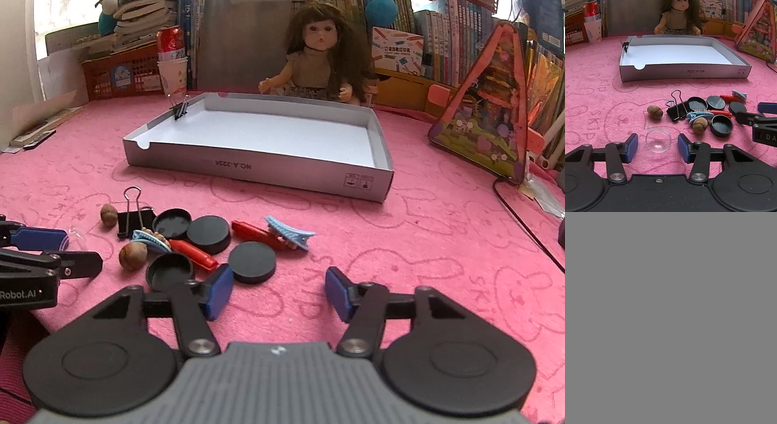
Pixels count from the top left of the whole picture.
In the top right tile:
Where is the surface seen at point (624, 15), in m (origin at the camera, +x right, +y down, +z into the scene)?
(-0.190, -0.384, 0.473)

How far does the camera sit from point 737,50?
1.561 feet

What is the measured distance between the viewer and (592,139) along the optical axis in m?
0.159

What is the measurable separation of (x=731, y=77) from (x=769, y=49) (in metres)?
0.323

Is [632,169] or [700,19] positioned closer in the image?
[632,169]

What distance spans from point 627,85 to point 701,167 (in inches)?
8.46

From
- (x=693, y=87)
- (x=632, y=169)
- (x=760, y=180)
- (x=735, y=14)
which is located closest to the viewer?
(x=760, y=180)

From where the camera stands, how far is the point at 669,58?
348mm

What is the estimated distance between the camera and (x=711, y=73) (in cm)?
28.1

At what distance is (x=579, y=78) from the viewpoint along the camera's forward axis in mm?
261

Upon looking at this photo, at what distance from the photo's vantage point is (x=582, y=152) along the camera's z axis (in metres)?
0.080

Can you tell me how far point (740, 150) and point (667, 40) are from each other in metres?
0.422

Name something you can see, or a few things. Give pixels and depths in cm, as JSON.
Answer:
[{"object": "doll", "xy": [678, 17], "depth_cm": 45.6}, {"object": "clutter", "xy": [704, 112], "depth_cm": 19.0}, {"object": "box", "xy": [683, 73], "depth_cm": 26.7}]

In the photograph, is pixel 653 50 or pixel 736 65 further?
pixel 653 50

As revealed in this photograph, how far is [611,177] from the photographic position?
0.057 m

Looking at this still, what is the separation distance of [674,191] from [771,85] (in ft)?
1.261

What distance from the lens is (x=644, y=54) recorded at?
0.353m

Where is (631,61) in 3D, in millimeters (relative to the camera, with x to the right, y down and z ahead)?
(-95, -108, 315)
